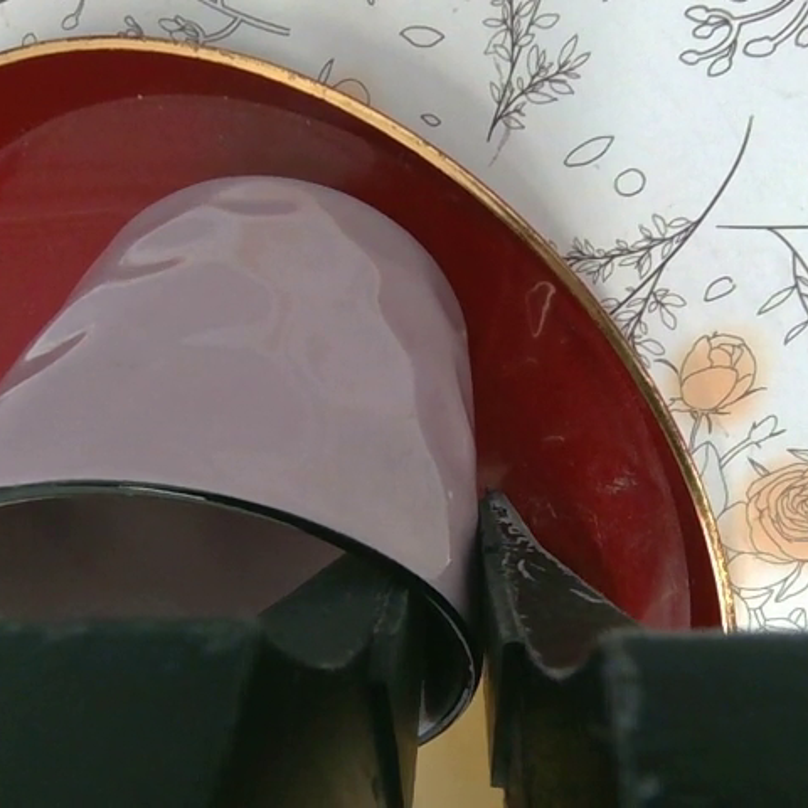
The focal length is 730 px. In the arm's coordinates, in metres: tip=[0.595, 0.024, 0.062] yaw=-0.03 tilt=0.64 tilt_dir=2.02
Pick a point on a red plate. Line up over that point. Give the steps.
Red plate: pixel (0, 177)
Where the gripper would land: (503, 441)
Gap right in the picture ~ -0.150 m
Gap up in the picture ~ 0.064 m
Picture right, in the arm's axes = (cos(yaw), sin(yaw)) = (cos(-0.03), sin(-0.03)) = (1.000, -0.030)
Picture up, in the arm's axes = (-sin(yaw), cos(yaw)) = (0.030, 1.000)
Move = gap right * picture right + gap up * picture up = -0.150 * (1.000, -0.030) + 0.064 * (0.030, 1.000) = (-0.148, 0.069) m
New position = tip + move = (0.595, 0.024) + (-0.148, 0.069) = (0.447, 0.093) m
Distance to move = sqrt((-0.148)**2 + 0.069**2) = 0.163 m
Already lined up (within 0.02 m)? 0.163 >= 0.02, so no
